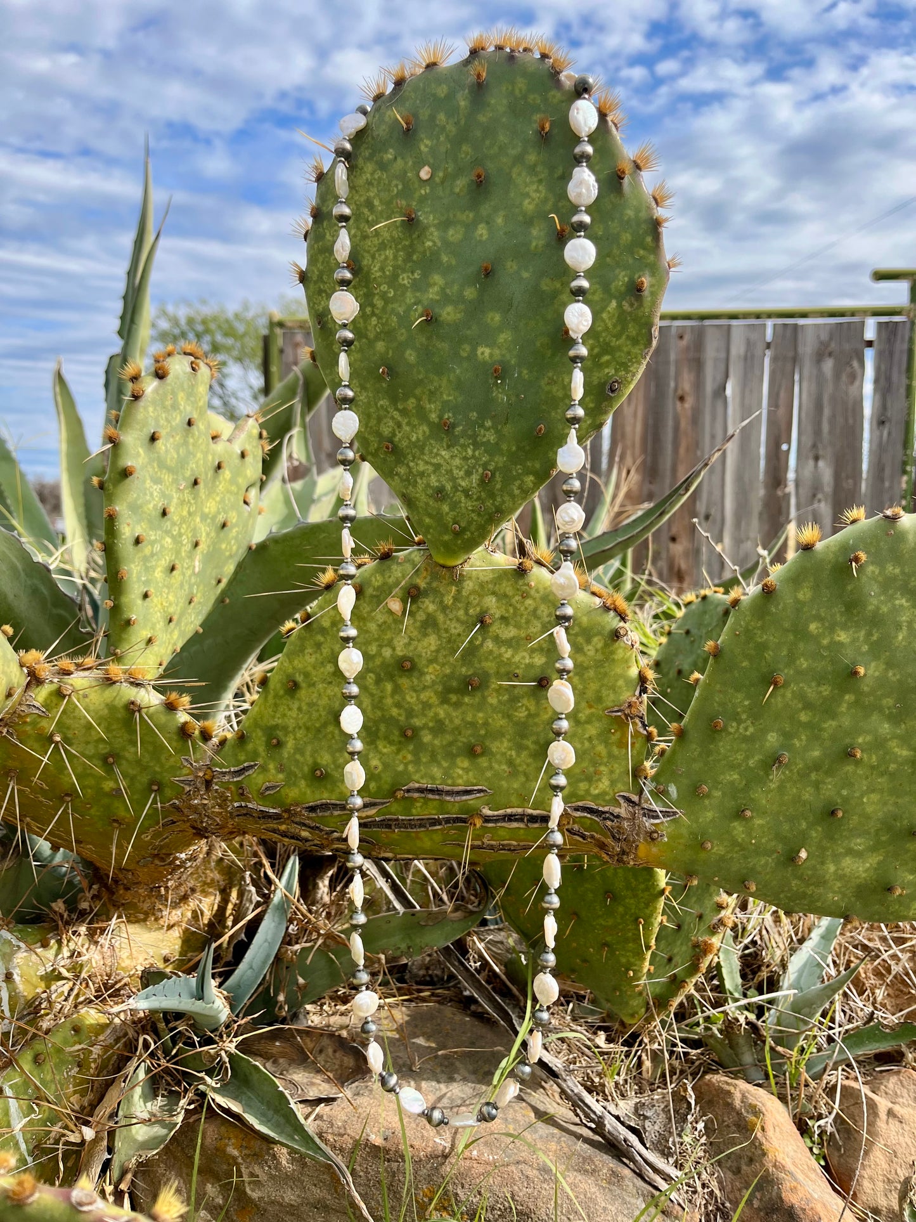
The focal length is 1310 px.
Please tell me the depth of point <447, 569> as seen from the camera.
approximately 52.9 centimetres
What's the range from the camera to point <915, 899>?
approximately 53.5 centimetres
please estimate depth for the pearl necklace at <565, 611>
approximately 50.8 centimetres
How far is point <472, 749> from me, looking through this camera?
approximately 53.3 centimetres
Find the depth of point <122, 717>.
approximately 54.8 centimetres
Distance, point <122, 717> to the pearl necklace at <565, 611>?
approximately 19.2 centimetres
